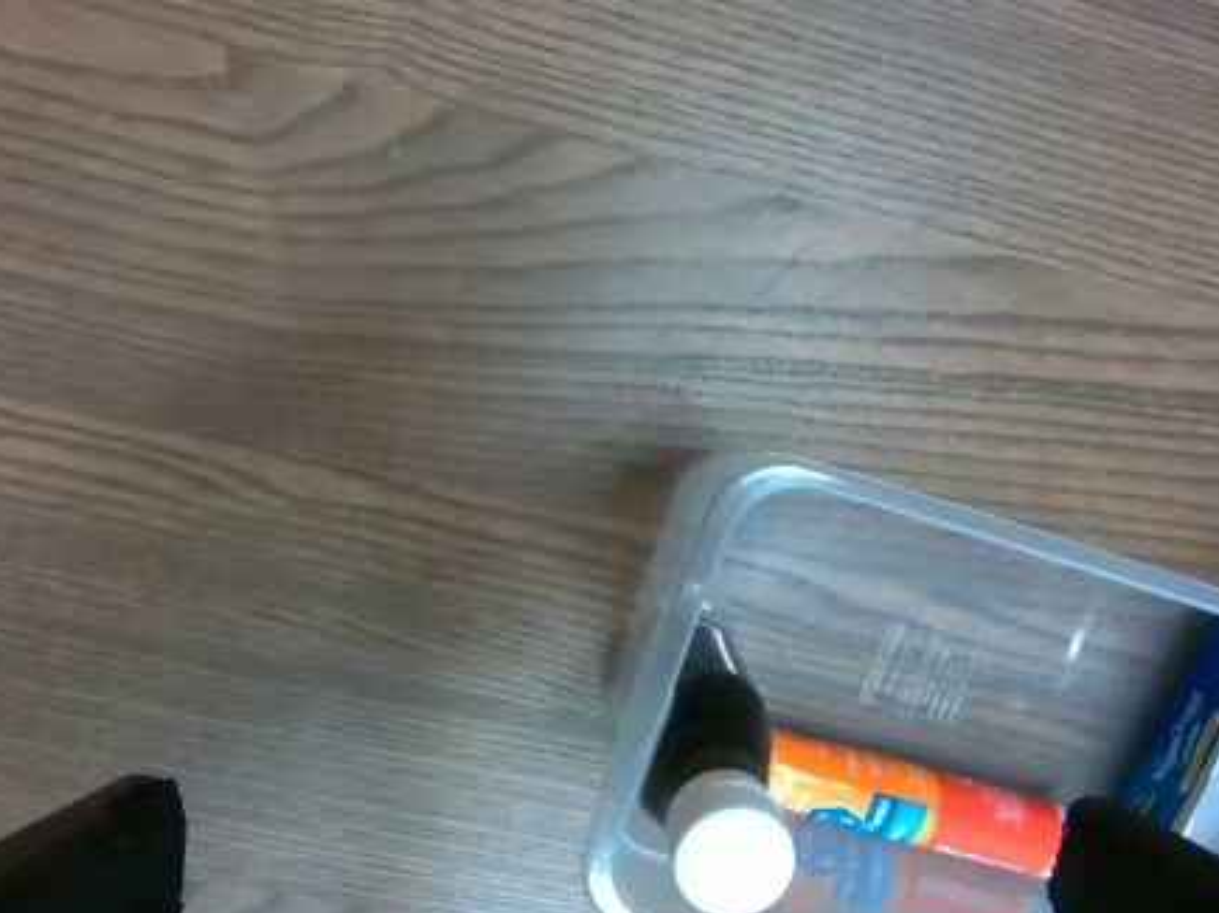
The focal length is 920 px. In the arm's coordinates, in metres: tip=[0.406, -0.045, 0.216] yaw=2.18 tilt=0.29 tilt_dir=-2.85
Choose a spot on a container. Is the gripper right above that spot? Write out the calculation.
Container: pixel (959, 641)
Spot straight below the gripper: (553, 491)
Offset right in the picture ≈ 0.150 m
Offset up in the picture ≈ -0.057 m
Picture right, in the arm's axes = (cos(yaw), sin(yaw)) = (cos(2.18), sin(2.18)) = (-0.572, 0.820)
Picture up, in the arm's axes = (-sin(yaw), cos(yaw)) = (-0.820, -0.572)
Move = offset right × picture right + offset up × picture up = 0.150 × (-0.572, 0.820) + (-0.057) × (-0.820, -0.572) = (-0.039, 0.156) m
Goal = tip + move = (0.406, -0.045) + (-0.039, 0.156) = (0.367, 0.111) m
Length of the move = √((-0.039)² + 0.156²) = 0.161 m
Lined up (within 0.02 m)? 0.161 ≥ 0.02, so no
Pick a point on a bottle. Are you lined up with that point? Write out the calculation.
Bottle: pixel (709, 802)
Spot straight below the gripper: (553, 491)
Offset right in the picture ≈ 0.035 m
Offset up in the picture ≈ -0.060 m
Picture right, in the arm's axes = (cos(yaw), sin(yaw)) = (cos(2.18), sin(2.18)) = (-0.572, 0.820)
Picture up, in the arm's axes = (-sin(yaw), cos(yaw)) = (-0.820, -0.572)
Move = offset right × picture right + offset up × picture up = 0.035 × (-0.572, 0.820) + (-0.060) × (-0.820, -0.572) = (0.029, 0.063) m
Goal = tip + move = (0.406, -0.045) + (0.029, 0.063) = (0.435, 0.018) m
Length of the move = √(0.029² + 0.063²) = 0.069 m
Lined up (within 0.02 m)? 0.069 ≥ 0.02, so no
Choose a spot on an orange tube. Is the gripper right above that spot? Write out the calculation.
Orange tube: pixel (866, 790)
Spot straight below the gripper: (553, 491)
Offset right in the picture ≈ 0.107 m
Offset up in the picture ≈ -0.100 m
Picture right, in the arm's axes = (cos(yaw), sin(yaw)) = (cos(2.18), sin(2.18)) = (-0.572, 0.820)
Picture up, in the arm's axes = (-sin(yaw), cos(yaw)) = (-0.820, -0.572)
Move = offset right × picture right + offset up × picture up = 0.107 × (-0.572, 0.820) + (-0.100) × (-0.820, -0.572) = (0.021, 0.145) m
Goal = tip + move = (0.406, -0.045) + (0.021, 0.145) = (0.427, 0.100) m
Length of the move = √(0.021² + 0.145²) = 0.147 m
Lined up (within 0.02 m)? 0.147 ≥ 0.02, so no
